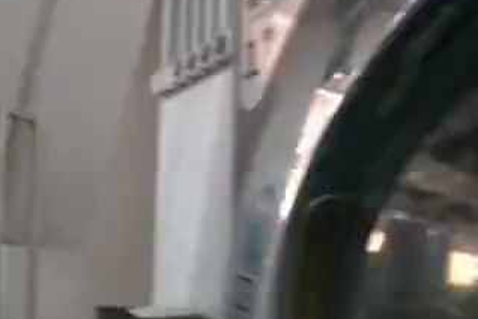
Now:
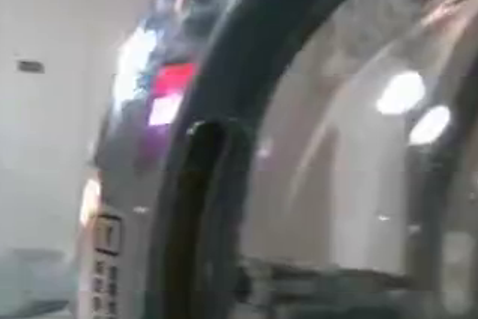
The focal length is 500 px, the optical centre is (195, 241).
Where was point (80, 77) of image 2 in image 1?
out of view
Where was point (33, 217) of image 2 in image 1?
out of view
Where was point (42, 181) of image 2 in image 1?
out of view
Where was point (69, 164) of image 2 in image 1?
out of view
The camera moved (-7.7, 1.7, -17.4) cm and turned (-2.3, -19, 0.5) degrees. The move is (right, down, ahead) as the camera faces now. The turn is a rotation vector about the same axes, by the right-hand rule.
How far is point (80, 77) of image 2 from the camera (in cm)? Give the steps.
In image 1: out of view, so can't triangulate
Depth ≈ 313.5 cm
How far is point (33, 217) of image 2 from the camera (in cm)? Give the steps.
In image 1: out of view, so can't triangulate
Depth ≈ 306.9 cm
